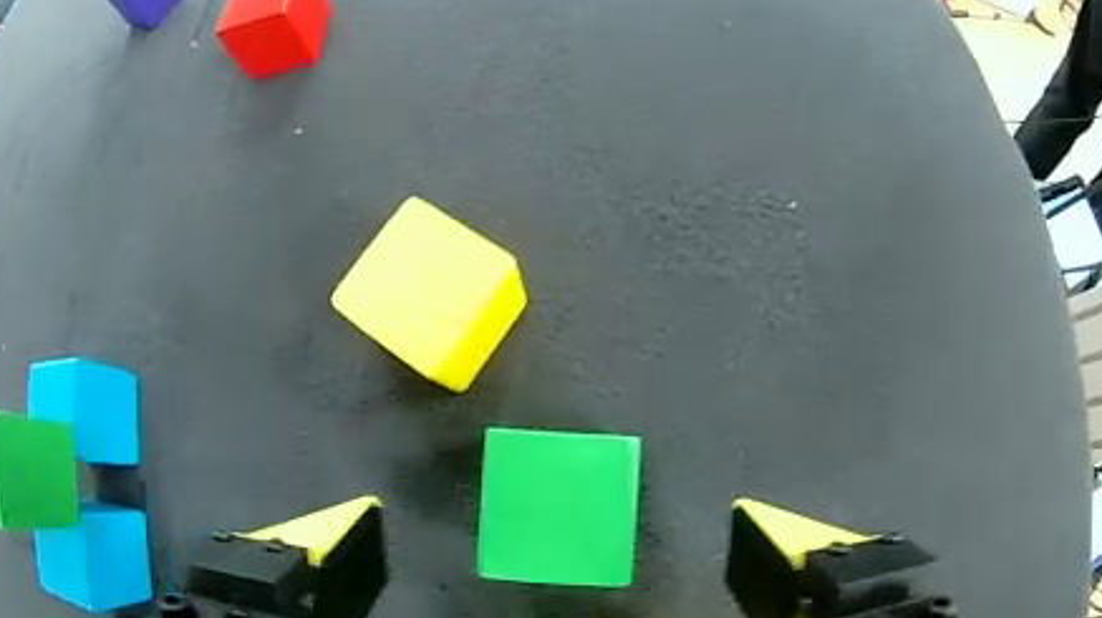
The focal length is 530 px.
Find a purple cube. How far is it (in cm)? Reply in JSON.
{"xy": [152, 3], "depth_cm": 17.0}
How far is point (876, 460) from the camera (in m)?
0.122
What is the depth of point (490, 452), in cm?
9.9
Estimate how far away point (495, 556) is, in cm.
9.3
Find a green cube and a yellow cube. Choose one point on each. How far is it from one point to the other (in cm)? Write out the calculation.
Green cube: pixel (561, 490), depth ≈ 9.6 cm
Yellow cube: pixel (437, 293), depth ≈ 10.7 cm
Gap across the image ≈ 4.5 cm
Depth gap = 10.7 − 9.6 = 1.1 cm
Straight-line distance = √(gap across the image² + depth gap²) = √(4.5² + 1.1²) = 4.6 cm
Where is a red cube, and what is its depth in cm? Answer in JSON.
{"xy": [273, 16], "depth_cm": 13.6}
